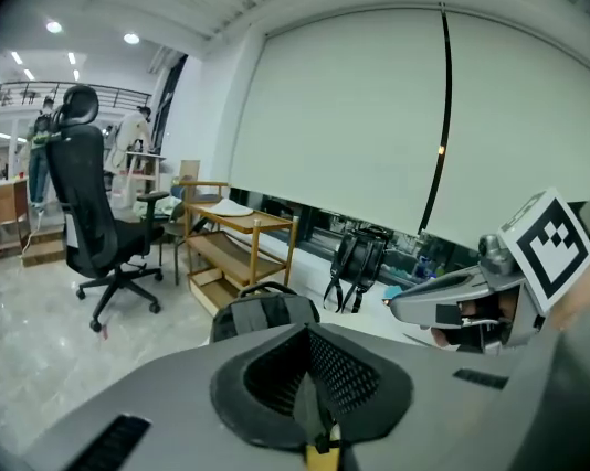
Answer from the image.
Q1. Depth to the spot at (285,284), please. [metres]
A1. 0.833

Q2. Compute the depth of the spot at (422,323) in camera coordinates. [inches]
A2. 4.8

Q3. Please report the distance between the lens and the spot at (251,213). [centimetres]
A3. 87.6

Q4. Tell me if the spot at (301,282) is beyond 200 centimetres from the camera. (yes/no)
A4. no

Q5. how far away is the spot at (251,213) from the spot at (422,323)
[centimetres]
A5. 85.7

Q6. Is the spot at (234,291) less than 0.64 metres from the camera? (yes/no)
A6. no

